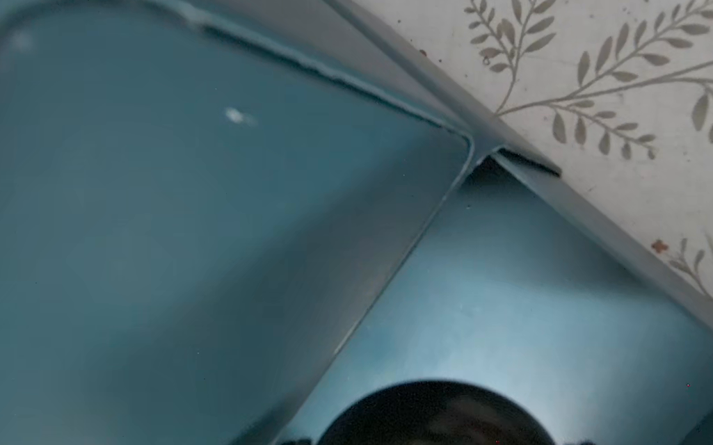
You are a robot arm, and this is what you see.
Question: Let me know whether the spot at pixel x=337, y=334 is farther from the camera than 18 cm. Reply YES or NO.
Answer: NO

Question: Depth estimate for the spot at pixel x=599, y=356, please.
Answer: around 14.1 cm

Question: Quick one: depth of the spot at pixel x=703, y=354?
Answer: around 12.3 cm

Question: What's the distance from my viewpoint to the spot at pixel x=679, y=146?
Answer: around 12.7 cm

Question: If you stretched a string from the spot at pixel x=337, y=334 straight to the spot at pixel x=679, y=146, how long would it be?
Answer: around 11.5 cm

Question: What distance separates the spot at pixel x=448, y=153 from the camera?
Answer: around 7.8 cm

